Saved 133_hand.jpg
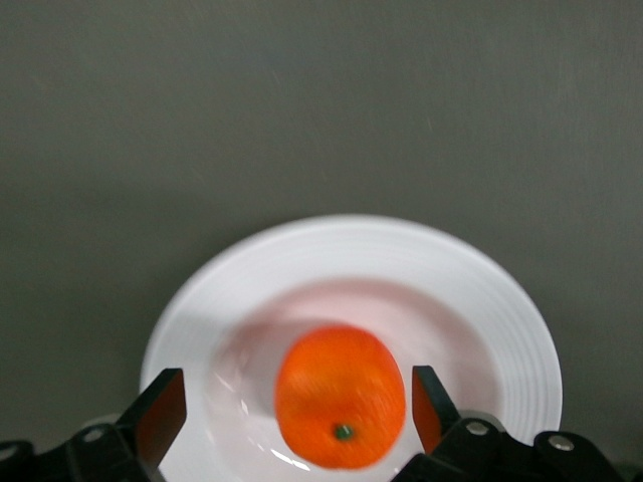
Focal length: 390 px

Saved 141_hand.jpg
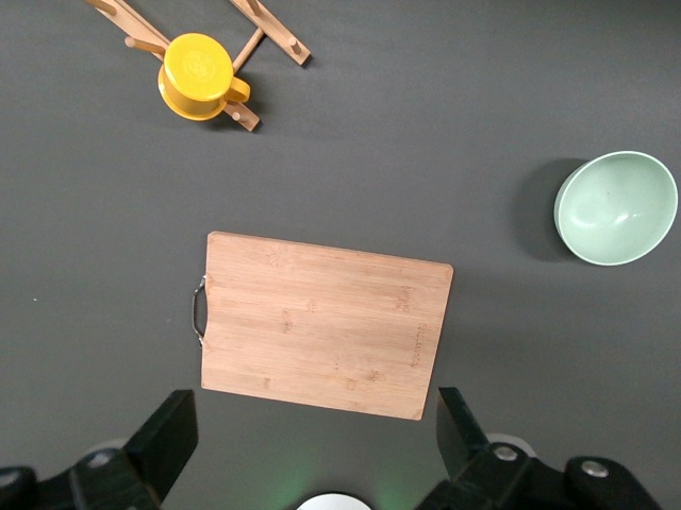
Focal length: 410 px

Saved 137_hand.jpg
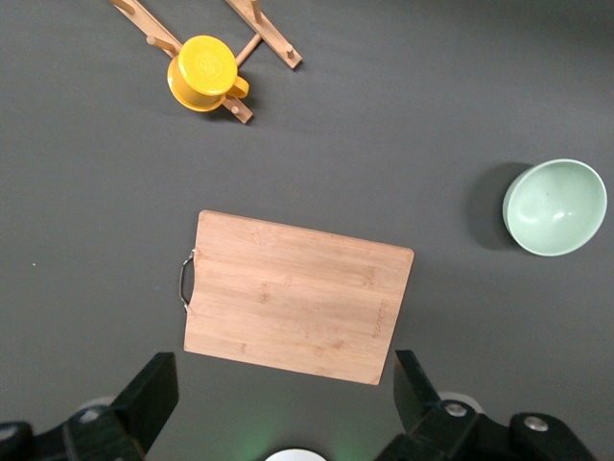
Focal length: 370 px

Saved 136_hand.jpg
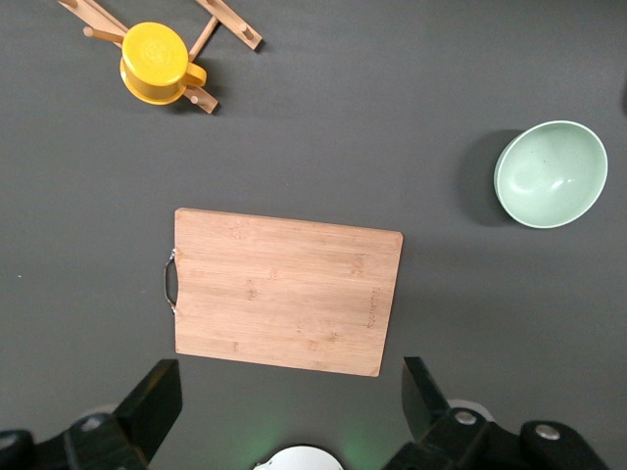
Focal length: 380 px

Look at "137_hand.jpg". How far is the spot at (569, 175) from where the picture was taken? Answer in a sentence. The camera sees the spot at (569, 175) at a depth of 52.5 cm.
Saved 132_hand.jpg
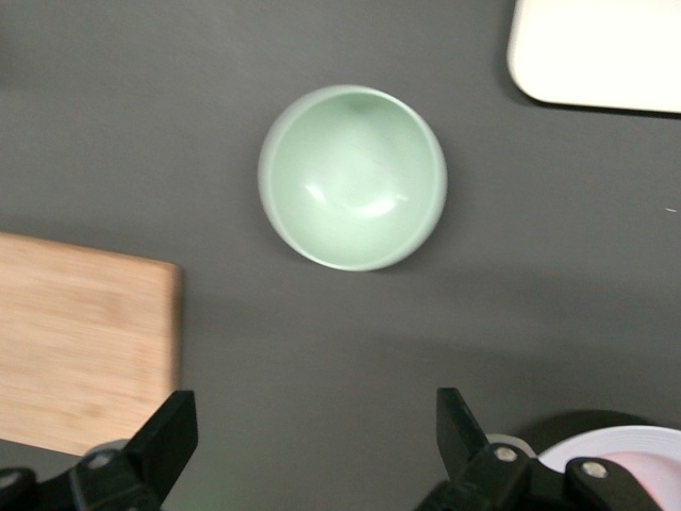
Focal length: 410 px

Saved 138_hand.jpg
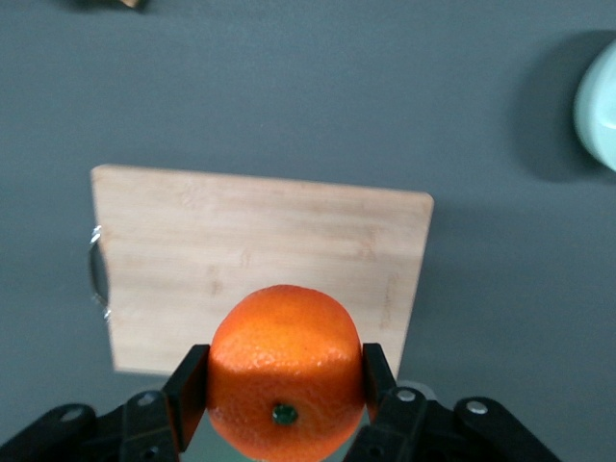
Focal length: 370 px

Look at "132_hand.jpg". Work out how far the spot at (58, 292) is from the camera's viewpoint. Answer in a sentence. In camera coordinates, the spot at (58, 292) has a depth of 41.0 cm.
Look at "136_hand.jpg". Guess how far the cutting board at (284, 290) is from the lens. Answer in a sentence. The picture puts the cutting board at (284, 290) at a depth of 57.2 cm.
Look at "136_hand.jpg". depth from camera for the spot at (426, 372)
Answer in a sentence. The z-distance from the camera to the spot at (426, 372) is 13.5 cm.
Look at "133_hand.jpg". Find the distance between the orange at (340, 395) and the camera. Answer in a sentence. The z-distance from the camera to the orange at (340, 395) is 16.8 cm.
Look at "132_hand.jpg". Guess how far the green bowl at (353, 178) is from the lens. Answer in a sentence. The range from the camera to the green bowl at (353, 178) is 35.6 cm.
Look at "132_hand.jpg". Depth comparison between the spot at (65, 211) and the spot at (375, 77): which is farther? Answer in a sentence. Comparing the spot at (375, 77) and the spot at (65, 211), the more distant object is the spot at (65, 211).
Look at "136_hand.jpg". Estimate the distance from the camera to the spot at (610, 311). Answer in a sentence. The z-distance from the camera to the spot at (610, 311) is 57.5 cm.
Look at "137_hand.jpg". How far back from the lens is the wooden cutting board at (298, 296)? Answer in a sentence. The distance from the camera to the wooden cutting board at (298, 296) is 58.5 cm.
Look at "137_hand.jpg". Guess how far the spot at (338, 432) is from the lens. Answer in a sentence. The camera is separated from the spot at (338, 432) by 65.9 cm.
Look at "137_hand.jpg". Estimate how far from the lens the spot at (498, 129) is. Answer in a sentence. The distance between the lens and the spot at (498, 129) is 53.5 cm.
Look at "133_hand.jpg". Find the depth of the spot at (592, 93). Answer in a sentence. The range from the camera to the spot at (592, 93) is 19.4 cm.
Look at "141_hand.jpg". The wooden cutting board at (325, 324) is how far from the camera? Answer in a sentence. Relative to the camera, the wooden cutting board at (325, 324) sits at a depth of 57.4 cm.
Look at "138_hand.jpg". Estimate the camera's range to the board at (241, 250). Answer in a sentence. The board at (241, 250) lies at roughly 38.1 cm from the camera.
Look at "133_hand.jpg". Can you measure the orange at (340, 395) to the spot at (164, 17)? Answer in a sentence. The distance from the orange at (340, 395) to the spot at (164, 17) is 19.6 cm.
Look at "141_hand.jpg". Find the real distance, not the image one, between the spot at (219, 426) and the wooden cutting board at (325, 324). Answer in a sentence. The spot at (219, 426) and the wooden cutting board at (325, 324) sit about 24.7 cm from each other.
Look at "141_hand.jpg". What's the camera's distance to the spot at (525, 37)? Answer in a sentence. Looking through the camera, the spot at (525, 37) is about 48.5 cm away.
